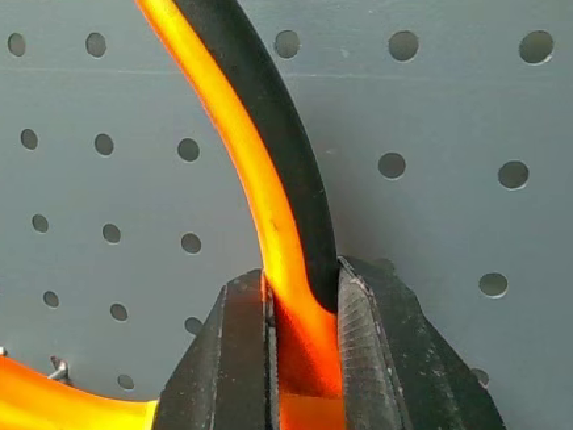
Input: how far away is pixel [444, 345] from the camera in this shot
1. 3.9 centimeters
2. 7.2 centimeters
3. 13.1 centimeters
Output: 2. 7.2 centimeters
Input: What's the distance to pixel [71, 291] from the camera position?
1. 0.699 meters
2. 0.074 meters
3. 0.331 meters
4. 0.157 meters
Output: 4. 0.157 meters
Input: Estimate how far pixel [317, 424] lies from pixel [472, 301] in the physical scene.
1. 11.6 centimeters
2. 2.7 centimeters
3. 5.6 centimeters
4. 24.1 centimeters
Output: 3. 5.6 centimeters
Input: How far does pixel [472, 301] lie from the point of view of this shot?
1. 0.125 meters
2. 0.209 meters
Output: 1. 0.125 meters
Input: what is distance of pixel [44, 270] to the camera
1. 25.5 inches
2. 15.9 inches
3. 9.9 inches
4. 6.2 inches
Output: 4. 6.2 inches
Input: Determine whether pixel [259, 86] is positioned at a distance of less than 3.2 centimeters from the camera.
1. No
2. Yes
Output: 1. No
